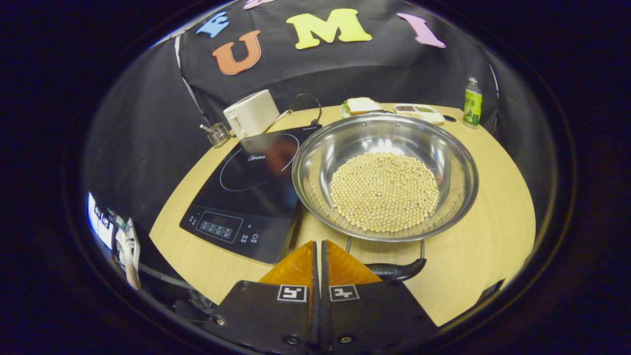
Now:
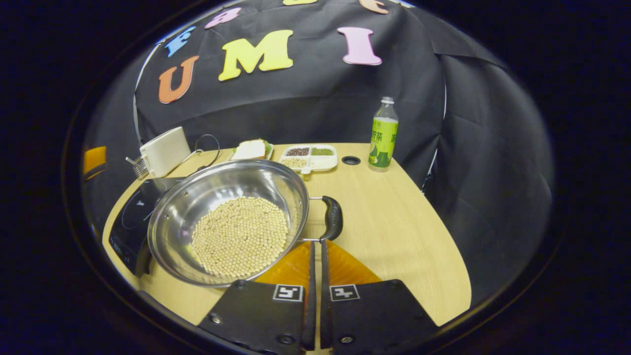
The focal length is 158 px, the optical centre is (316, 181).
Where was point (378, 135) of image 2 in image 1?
[472, 102]
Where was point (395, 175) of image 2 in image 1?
[482, 132]
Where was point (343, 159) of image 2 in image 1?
[443, 117]
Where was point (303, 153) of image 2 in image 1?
[411, 109]
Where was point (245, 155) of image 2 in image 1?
[363, 108]
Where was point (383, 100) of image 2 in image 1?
[470, 79]
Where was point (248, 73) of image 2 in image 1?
[329, 42]
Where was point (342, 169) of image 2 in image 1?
[447, 124]
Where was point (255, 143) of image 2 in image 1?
[363, 99]
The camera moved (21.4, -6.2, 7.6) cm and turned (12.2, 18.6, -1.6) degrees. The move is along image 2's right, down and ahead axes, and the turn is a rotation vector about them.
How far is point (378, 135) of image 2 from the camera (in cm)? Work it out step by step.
Same point in image 1: (472, 102)
Lens distortion: too large to triangulate
Estimated depth ~ 34.3 cm
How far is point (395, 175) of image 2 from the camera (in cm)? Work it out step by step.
Same point in image 1: (482, 132)
Lens distortion: too large to triangulate
Estimated depth ~ 37.3 cm
